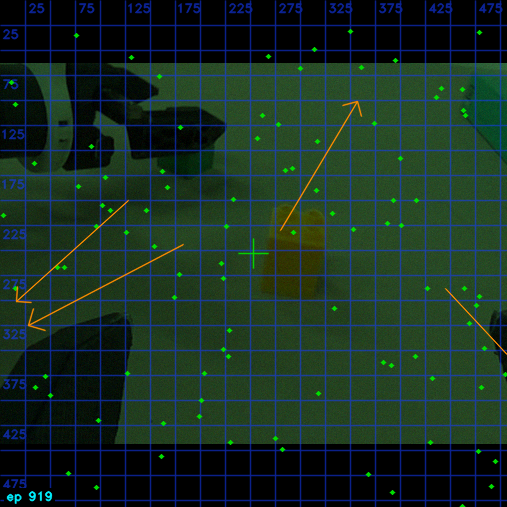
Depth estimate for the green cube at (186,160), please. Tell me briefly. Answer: Looks like 37.1 cm.
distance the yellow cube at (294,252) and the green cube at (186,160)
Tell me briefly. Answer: ~13.3 cm
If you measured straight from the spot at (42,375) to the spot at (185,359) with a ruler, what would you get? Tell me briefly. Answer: roughly 17.9 cm
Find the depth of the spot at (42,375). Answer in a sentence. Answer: It's 6.9 cm away.
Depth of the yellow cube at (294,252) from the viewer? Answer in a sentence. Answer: It's about 27.7 cm away.
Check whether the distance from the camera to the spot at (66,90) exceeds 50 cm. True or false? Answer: false
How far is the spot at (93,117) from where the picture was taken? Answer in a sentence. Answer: I'd say 30.0 cm.
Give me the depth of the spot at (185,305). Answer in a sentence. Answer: I'd estimate 27.5 cm.
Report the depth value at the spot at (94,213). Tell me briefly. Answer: Close to 32.8 cm.
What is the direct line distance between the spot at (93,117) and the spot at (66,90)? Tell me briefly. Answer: About 2.7 cm apart.
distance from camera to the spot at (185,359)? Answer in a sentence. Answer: It's 24.5 cm away.
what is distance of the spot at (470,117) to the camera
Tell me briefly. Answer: Around 55.9 cm.
